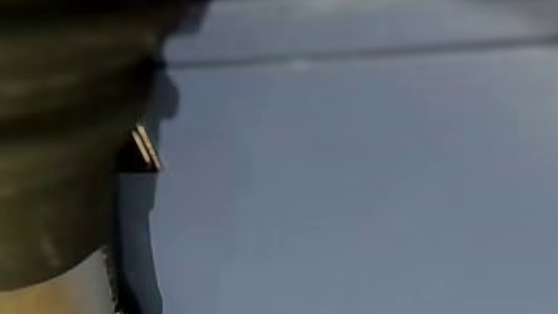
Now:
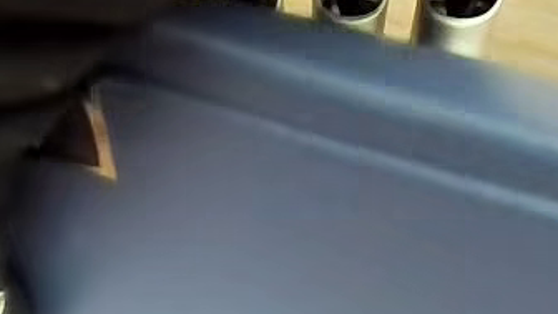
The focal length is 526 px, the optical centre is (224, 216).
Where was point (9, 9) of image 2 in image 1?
on the gripper
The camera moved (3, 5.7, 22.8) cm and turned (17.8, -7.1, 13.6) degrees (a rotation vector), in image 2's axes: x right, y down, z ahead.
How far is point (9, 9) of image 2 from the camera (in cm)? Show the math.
In image 1: it moves with the camera, so can't triangulate
Estimated depth: about 5.6 cm
